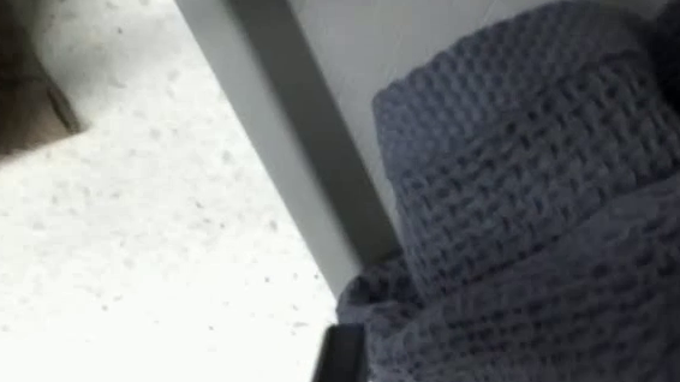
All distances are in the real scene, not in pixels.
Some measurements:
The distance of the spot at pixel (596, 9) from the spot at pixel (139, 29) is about 11 centimeters.
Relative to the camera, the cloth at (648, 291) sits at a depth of 16 centimeters.
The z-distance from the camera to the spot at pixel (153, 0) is 22 centimeters.
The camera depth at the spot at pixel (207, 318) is 27 centimeters.
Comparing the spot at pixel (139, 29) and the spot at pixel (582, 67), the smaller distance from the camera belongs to the spot at pixel (582, 67).
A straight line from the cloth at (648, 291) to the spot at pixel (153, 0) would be 14 centimeters long.
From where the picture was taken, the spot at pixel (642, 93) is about 17 centimeters away.
